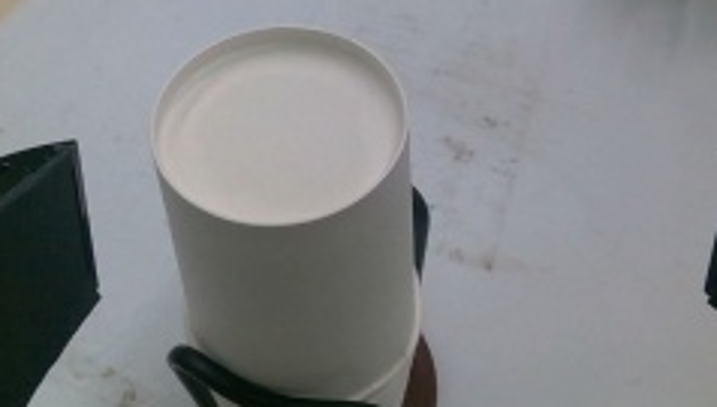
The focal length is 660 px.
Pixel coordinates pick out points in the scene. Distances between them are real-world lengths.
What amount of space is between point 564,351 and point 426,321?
6.8 cm

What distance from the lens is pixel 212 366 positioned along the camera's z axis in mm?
182

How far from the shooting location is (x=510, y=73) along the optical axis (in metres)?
0.423

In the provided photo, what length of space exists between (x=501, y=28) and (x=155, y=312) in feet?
0.953

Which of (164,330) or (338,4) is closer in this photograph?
(164,330)

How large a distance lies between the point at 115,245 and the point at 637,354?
27.0cm

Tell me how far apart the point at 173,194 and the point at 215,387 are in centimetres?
6.8

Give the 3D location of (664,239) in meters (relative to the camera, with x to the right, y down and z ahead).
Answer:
(0.166, 0.019, 0.360)

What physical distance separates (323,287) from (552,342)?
0.215 metres

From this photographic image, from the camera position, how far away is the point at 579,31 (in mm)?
446

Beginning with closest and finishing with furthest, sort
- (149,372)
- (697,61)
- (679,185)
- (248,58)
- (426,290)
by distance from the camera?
1. (248,58)
2. (149,372)
3. (426,290)
4. (679,185)
5. (697,61)

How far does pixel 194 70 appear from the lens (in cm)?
14.8

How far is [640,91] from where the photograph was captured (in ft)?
1.371

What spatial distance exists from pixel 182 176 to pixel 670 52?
40.1 centimetres

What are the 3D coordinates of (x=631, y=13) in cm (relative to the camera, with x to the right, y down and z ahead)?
(19.2, -13.4, 45.7)

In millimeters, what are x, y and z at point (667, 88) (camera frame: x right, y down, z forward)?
(198, -74, 420)

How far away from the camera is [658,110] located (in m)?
0.410

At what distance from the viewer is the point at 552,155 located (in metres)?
0.388

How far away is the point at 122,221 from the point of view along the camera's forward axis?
1.164 feet

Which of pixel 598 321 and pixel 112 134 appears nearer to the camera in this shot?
pixel 598 321

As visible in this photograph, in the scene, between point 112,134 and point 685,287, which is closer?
point 685,287

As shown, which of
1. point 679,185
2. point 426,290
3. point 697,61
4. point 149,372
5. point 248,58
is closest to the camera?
point 248,58

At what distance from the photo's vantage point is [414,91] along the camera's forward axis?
0.412 meters
